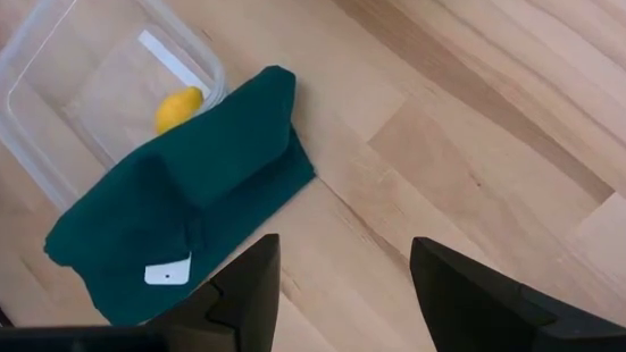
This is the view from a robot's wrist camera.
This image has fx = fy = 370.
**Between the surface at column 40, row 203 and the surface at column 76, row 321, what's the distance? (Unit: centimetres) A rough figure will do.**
They're about 12 centimetres apart.

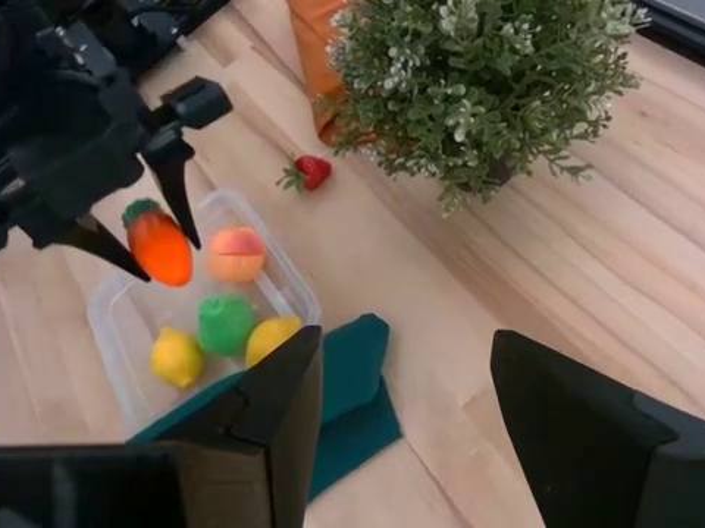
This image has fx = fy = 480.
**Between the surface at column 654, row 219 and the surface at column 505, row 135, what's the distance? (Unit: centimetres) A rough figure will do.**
They're about 17 centimetres apart.

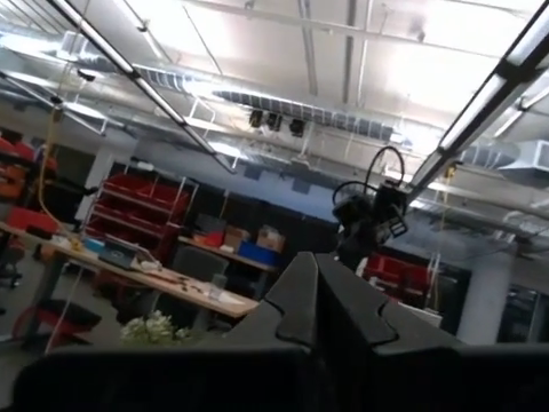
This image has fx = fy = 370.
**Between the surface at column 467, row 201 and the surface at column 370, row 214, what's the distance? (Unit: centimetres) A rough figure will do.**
They're about 432 centimetres apart.

